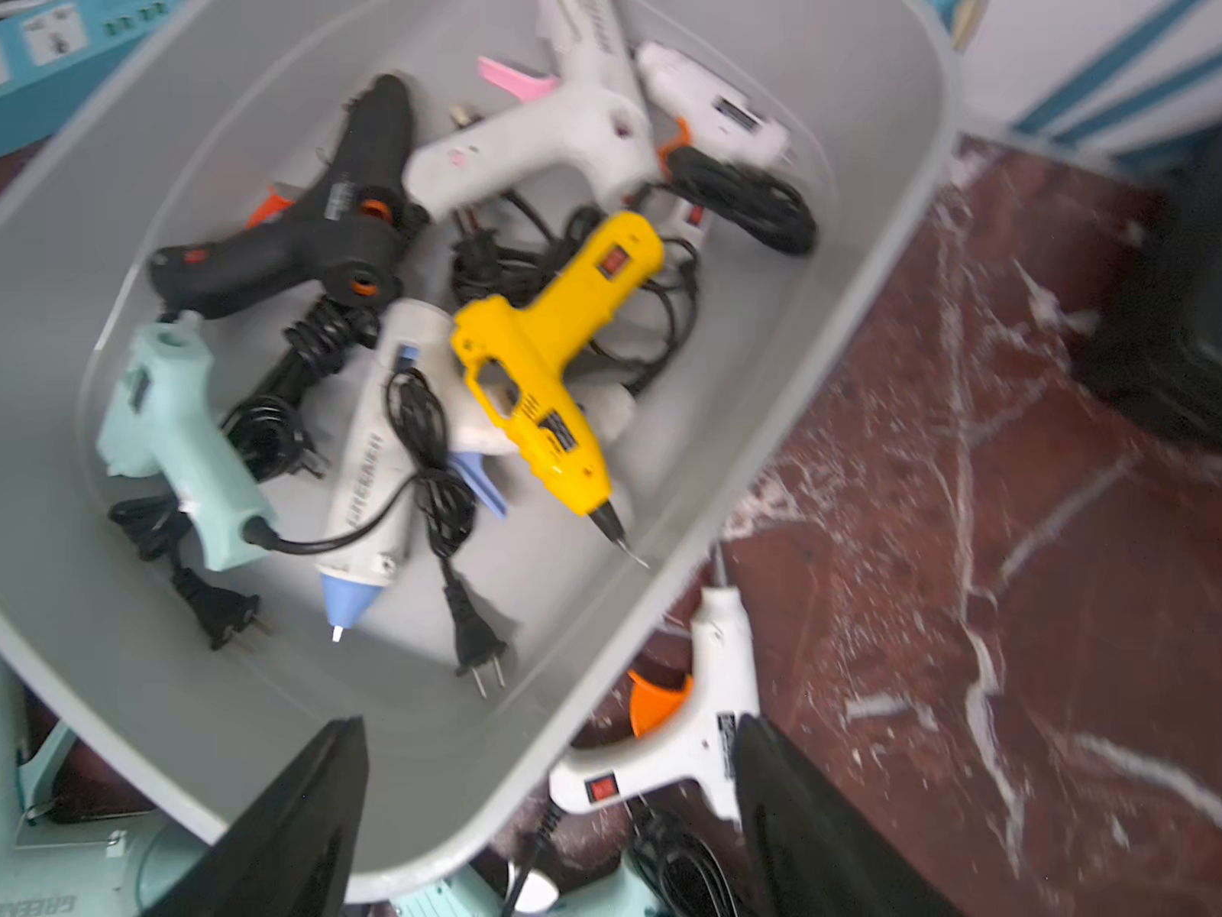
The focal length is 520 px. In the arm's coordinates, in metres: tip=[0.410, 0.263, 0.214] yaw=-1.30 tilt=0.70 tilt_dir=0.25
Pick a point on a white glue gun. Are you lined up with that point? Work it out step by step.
White glue gun: pixel (586, 125)
Going straight down, the gripper lands at: (544, 643)
Gap right in the picture ≈ 0.022 m
Gap up in the picture ≈ 0.259 m
Picture right, in the arm's axes = (cos(yaw), sin(yaw)) = (cos(-1.30), sin(-1.30)) = (0.267, -0.964)
Picture up, in the arm's axes = (-sin(yaw), cos(yaw)) = (0.964, 0.267)
Move = gap right * picture right + gap up * picture up = 0.022 * (0.267, -0.964) + 0.259 * (0.964, 0.267) = (0.256, 0.048) m
Goal = tip + move = (0.410, 0.263) + (0.256, 0.048) = (0.666, 0.311) m
Distance to move = sqrt(0.256^2 + 0.048^2) = 0.260 m
Lined up (within 0.02 m)? 0.260 >= 0.02, so no
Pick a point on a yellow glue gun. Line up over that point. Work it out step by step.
Yellow glue gun: pixel (515, 348)
Going straight down, the gripper lands at: (544, 643)
Gap right in the picture ≈ -0.014 m
Gap up in the picture ≈ 0.128 m
Picture right, in the arm's axes = (cos(yaw), sin(yaw)) = (cos(-1.30), sin(-1.30)) = (0.267, -0.964)
Picture up, in the arm's axes = (-sin(yaw), cos(yaw)) = (0.964, 0.267)
Move = gap right * picture right + gap up * picture up = -0.014 * (0.267, -0.964) + 0.128 * (0.964, 0.267) = (0.120, 0.048) m
Goal = tip + move = (0.410, 0.263) + (0.120, 0.048) = (0.530, 0.311) m
Distance to move = sqrt(0.120^2 + 0.048^2) = 0.129 m
Lined up already (within 0.02 m)? 0.129 >= 0.02, so no
